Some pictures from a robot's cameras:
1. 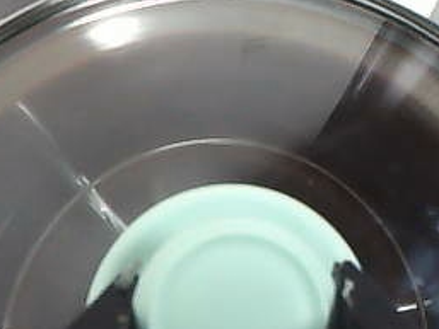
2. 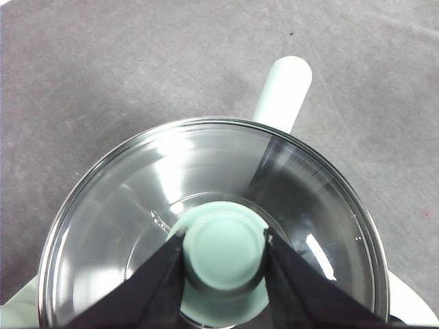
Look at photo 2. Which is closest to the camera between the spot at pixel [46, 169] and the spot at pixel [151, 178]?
The spot at pixel [151, 178]
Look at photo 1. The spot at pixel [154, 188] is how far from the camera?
172 millimetres
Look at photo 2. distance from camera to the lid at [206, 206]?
105 millimetres
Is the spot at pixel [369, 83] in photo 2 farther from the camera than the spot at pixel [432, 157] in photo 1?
Yes
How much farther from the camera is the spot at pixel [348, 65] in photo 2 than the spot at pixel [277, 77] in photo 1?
221 millimetres
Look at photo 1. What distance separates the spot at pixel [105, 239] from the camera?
172 millimetres
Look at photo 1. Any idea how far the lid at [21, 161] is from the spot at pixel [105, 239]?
25 millimetres
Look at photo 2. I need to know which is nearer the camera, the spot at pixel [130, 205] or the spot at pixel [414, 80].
The spot at pixel [130, 205]
